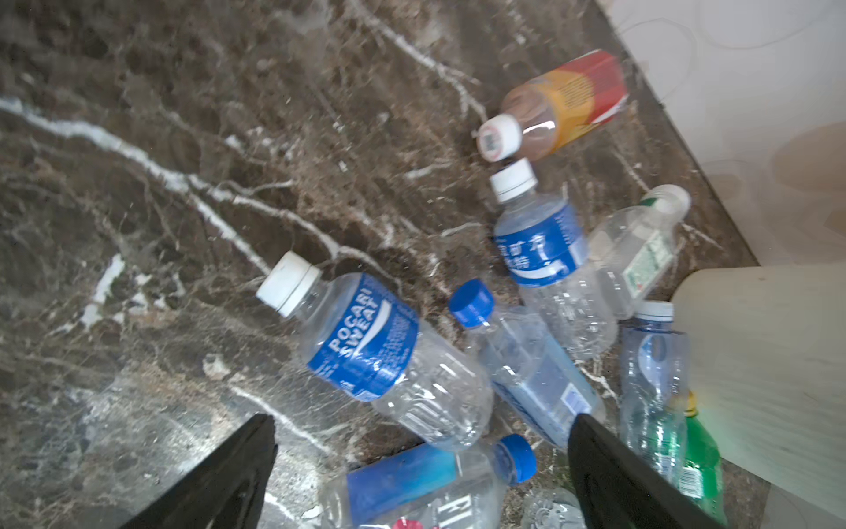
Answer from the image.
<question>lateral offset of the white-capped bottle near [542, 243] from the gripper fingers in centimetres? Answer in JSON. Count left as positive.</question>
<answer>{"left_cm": -9.3}</answer>
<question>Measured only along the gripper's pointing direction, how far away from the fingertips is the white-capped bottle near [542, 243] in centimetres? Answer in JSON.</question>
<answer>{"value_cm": 13.9}</answer>
